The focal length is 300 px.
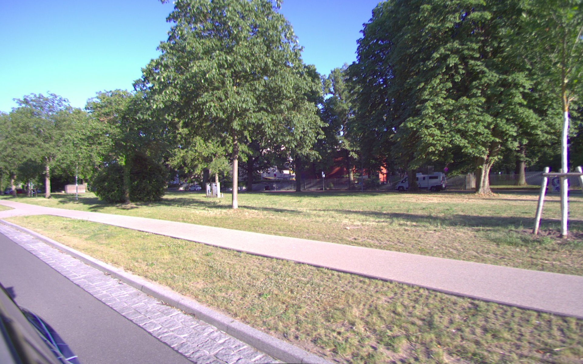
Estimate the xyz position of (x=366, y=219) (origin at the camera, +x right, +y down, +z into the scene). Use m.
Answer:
(2.60, 1.22, 9.87)

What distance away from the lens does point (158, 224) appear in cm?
1029

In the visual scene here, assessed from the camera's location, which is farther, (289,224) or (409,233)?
(289,224)

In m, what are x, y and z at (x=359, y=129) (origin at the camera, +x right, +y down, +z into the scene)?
(6.93, -4.73, 28.76)

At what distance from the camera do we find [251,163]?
42.8 metres

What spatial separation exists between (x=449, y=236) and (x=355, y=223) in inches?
112

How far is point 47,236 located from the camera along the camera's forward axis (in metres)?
8.96

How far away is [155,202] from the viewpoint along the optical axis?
21535 millimetres

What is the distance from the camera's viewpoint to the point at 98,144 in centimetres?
1689

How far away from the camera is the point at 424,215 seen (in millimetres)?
10584

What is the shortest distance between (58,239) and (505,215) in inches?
539

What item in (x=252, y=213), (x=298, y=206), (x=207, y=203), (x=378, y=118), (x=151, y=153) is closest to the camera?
(x=252, y=213)

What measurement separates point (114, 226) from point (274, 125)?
639cm

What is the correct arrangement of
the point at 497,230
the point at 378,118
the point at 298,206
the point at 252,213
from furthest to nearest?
the point at 378,118 → the point at 298,206 → the point at 252,213 → the point at 497,230

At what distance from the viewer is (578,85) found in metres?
5.89

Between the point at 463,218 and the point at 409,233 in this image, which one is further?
the point at 463,218

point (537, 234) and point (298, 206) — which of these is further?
point (298, 206)

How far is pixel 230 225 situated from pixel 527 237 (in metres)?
7.41

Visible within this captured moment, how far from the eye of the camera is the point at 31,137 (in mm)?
28770

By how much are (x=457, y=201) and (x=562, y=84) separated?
1128 cm

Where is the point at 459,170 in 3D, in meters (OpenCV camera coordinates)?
(22.28, -1.29, 39.16)

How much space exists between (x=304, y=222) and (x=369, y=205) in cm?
757

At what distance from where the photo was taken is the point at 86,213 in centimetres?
1588
